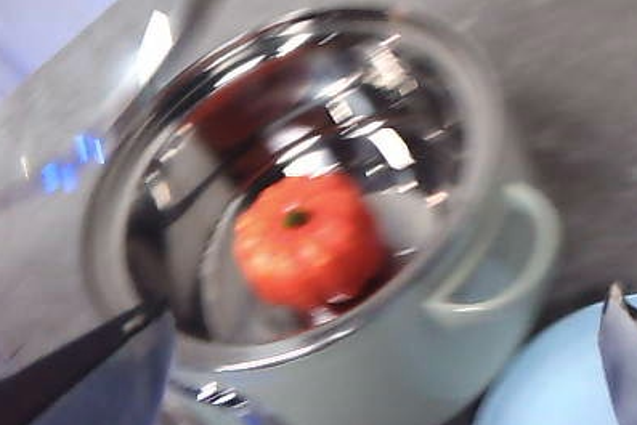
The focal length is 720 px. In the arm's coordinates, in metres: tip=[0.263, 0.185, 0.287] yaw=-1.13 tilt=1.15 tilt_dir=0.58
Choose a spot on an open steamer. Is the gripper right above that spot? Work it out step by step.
Open steamer: at (393, 384)
Spot straight below the gripper: below the image
Offset right in the image ~ -0.052 m
Offset up in the image ~ 0.085 m
Image right, in the arm's axes = (cos(yaw), sin(yaw)) = (cos(-1.13), sin(-1.13)) = (0.427, -0.904)
Image up, in the arm's axes = (-sin(yaw), cos(yaw)) = (0.904, 0.427)
Move = offset right * image right + offset up * image up = -0.052 * (0.427, -0.904) + 0.085 * (0.904, 0.427) = (0.055, 0.083) m
New position = tip + move = (0.263, 0.185) + (0.055, 0.083) = (0.318, 0.268) m
Distance to move = sqrt(0.055**2 + 0.083**2) = 0.100 m
Lined up (within 0.02 m)? 0.100 >= 0.02, so no
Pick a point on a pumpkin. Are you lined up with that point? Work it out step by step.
Pumpkin: at (308, 241)
Spot straight below the gripper: below the image
Offset right in the image ~ -0.091 m
Offset up in the image ~ 0.159 m
Image right, in the arm's axes = (cos(yaw), sin(yaw)) = (cos(-1.13), sin(-1.13)) = (0.427, -0.904)
Image up, in the arm's axes = (-sin(yaw), cos(yaw)) = (0.904, 0.427)
Move = offset right * image right + offset up * image up = -0.091 * (0.427, -0.904) + 0.159 * (0.904, 0.427) = (0.105, 0.150) m
New position = tip + move = (0.263, 0.185) + (0.105, 0.150) = (0.368, 0.335) m
Distance to move = sqrt(0.105**2 + 0.150**2) = 0.183 m
Lined up (within 0.02 m)? 0.183 >= 0.02, so no
